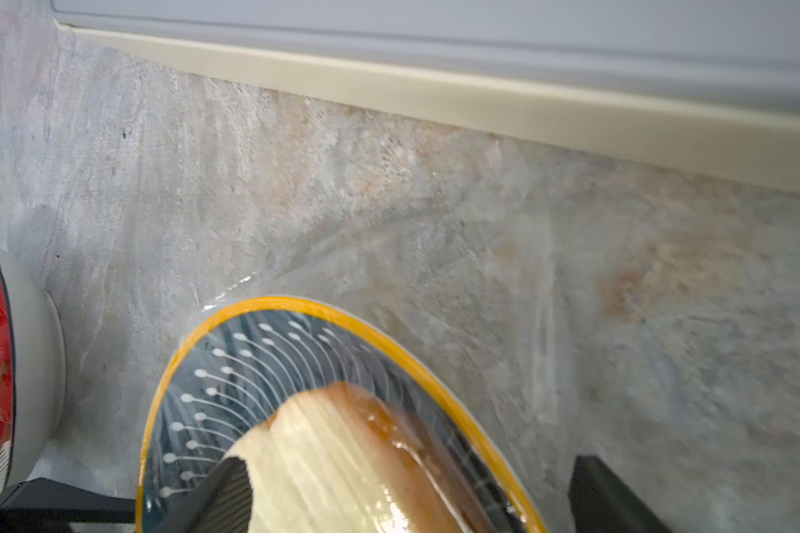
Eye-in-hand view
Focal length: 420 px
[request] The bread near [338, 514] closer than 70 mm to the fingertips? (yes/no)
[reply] Yes.
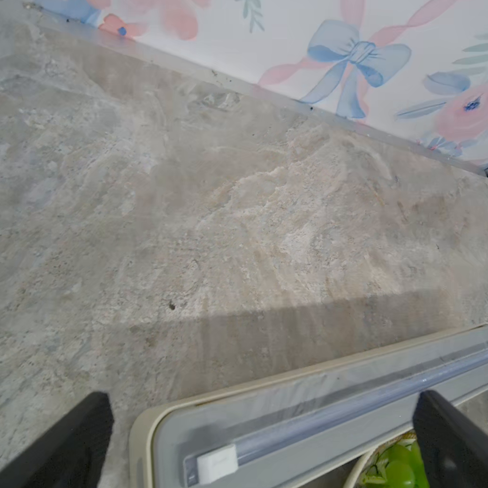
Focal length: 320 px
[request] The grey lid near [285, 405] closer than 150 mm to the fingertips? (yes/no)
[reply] Yes.
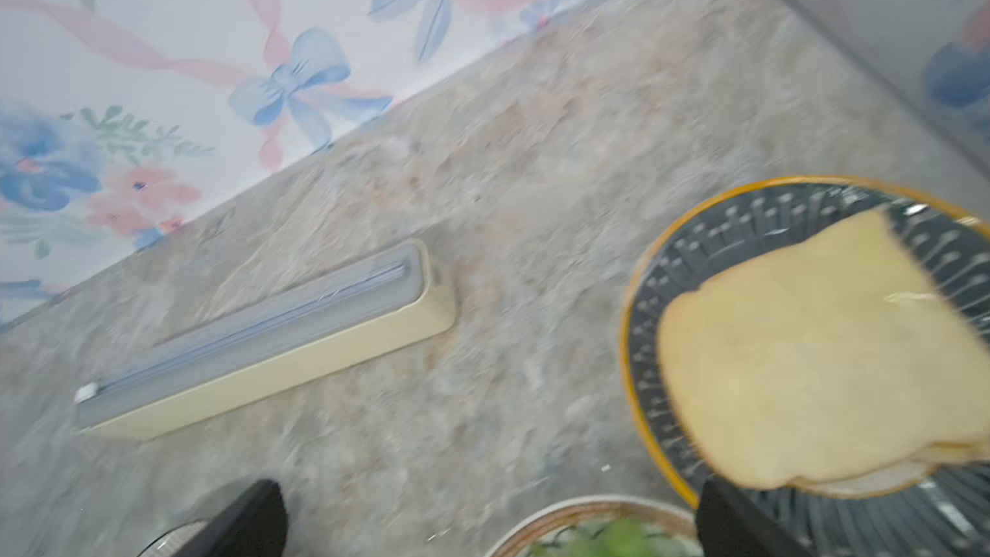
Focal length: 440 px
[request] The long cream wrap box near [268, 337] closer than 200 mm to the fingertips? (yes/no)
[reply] No.
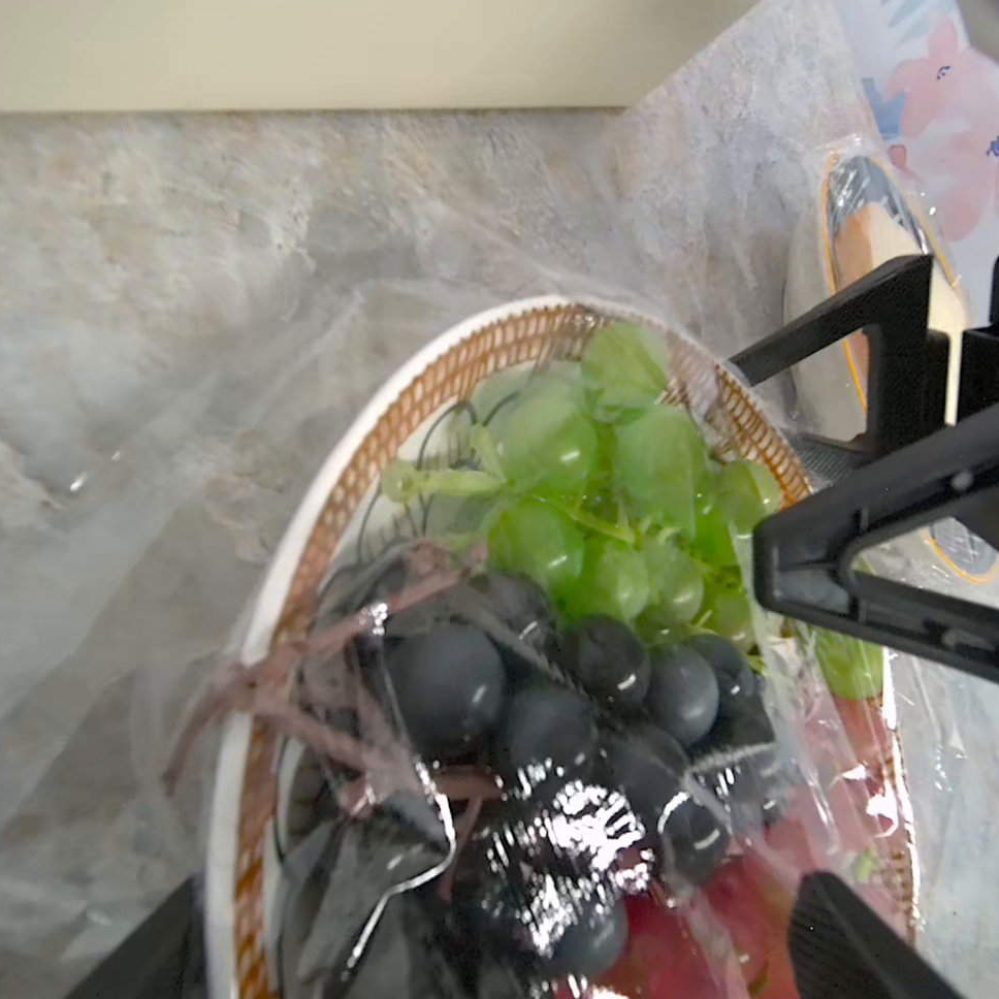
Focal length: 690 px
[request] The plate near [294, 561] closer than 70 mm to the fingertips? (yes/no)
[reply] Yes.
